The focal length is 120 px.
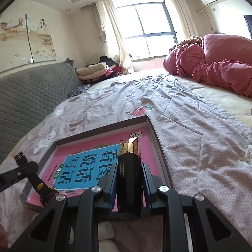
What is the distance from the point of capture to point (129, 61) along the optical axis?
233.8 cm

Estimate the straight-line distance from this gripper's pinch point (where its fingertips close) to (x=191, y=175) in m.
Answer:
0.103

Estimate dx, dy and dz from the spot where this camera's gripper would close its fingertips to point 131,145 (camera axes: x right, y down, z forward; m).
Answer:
(0.000, -0.026, 0.002)

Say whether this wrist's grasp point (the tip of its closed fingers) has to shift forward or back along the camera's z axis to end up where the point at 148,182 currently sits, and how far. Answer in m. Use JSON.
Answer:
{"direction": "back", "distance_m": 0.042}

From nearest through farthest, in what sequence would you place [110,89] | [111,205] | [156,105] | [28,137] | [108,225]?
[111,205] < [108,225] < [156,105] < [28,137] < [110,89]

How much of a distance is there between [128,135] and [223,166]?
0.221 metres

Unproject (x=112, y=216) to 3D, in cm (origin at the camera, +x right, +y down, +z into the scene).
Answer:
(-1.8, 11.1, 11.6)

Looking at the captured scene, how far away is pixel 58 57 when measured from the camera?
158.6 cm

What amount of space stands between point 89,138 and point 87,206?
28.1 centimetres

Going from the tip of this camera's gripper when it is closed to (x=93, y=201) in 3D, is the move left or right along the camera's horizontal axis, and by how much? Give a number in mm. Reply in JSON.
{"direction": "left", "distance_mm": 27}

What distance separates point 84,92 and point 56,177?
975mm

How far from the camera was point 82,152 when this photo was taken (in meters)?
0.290

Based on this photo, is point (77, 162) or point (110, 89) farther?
point (110, 89)

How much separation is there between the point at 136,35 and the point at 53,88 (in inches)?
113.71

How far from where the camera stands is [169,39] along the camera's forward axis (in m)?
2.648

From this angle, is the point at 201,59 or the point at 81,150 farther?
the point at 201,59

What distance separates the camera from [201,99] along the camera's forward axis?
37.0cm

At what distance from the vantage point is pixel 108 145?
28.0 centimetres

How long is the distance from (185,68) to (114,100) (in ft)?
1.798

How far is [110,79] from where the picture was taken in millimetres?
1641

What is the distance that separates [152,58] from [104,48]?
112.6 cm

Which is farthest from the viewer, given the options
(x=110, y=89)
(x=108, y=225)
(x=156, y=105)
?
(x=110, y=89)

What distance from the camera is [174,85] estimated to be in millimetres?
556

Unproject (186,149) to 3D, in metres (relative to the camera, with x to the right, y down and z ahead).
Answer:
(0.114, 0.043, 0.201)

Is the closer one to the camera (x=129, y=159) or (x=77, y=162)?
(x=129, y=159)

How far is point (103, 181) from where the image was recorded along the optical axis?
87mm

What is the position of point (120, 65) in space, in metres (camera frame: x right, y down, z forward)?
(-0.128, -1.300, 2.354)
